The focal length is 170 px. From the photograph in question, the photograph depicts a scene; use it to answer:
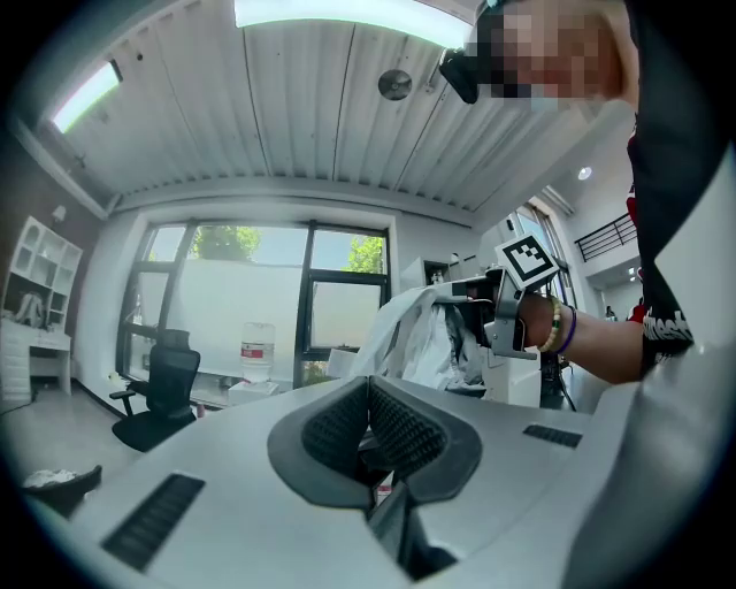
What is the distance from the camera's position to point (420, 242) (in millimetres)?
2101

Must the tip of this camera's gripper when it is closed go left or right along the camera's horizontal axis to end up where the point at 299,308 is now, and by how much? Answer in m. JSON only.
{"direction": "left", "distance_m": 0.750}

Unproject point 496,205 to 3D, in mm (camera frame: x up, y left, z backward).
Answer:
(1193, -1754, -1930)

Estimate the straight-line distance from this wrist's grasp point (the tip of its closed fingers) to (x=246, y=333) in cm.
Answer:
140.3

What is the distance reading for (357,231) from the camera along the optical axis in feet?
7.508

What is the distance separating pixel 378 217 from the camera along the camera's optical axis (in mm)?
2123

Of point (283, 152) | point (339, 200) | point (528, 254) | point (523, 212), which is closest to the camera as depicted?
point (528, 254)

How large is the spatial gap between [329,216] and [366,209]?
0.474 metres

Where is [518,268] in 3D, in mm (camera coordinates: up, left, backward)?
(29, -187, -178)

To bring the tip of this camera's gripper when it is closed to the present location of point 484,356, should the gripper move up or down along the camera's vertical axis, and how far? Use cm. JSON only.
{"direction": "down", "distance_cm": 52.2}

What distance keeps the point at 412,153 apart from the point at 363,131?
0.563 meters

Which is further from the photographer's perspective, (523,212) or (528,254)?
(523,212)

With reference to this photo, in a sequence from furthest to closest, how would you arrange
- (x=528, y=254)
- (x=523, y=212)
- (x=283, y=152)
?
(x=523, y=212)
(x=283, y=152)
(x=528, y=254)

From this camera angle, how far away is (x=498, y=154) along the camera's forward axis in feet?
4.520

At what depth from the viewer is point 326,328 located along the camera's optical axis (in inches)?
77.62

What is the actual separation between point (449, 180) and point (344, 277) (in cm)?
181.1

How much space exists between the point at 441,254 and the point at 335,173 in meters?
1.652

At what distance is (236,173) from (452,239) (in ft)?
9.716

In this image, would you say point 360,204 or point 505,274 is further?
point 360,204

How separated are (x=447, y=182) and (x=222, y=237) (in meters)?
3.030

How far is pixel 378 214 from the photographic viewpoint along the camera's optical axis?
6.726ft

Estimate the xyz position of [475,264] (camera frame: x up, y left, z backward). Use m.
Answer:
(0.226, -0.864, -1.268)

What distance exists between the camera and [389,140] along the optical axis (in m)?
1.411

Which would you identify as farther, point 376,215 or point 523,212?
point 523,212

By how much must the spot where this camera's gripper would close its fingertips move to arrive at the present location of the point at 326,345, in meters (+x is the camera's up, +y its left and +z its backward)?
(-0.575, 0.505, -1.831)

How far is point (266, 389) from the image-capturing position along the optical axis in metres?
1.066

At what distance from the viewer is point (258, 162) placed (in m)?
1.500
